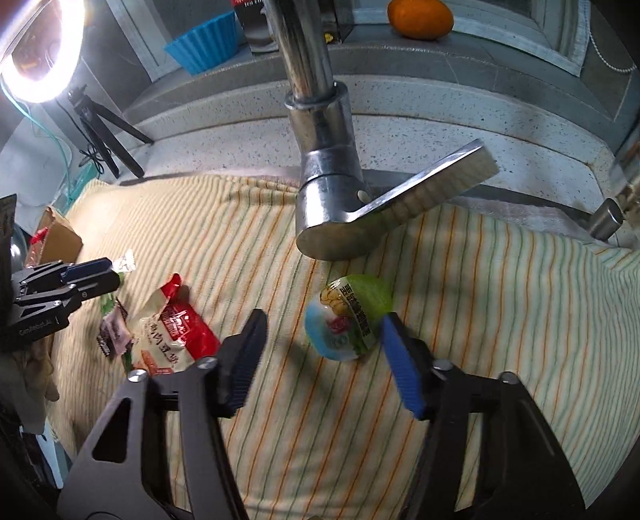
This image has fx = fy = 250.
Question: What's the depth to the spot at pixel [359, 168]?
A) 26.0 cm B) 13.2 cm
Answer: B

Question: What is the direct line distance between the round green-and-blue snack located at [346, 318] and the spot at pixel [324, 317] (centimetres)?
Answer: 1.0 cm

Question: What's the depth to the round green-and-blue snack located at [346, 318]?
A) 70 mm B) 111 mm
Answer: B

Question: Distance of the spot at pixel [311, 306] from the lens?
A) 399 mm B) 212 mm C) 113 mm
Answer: C

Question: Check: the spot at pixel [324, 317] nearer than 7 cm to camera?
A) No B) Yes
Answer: A

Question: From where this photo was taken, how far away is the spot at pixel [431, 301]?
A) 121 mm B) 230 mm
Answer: A

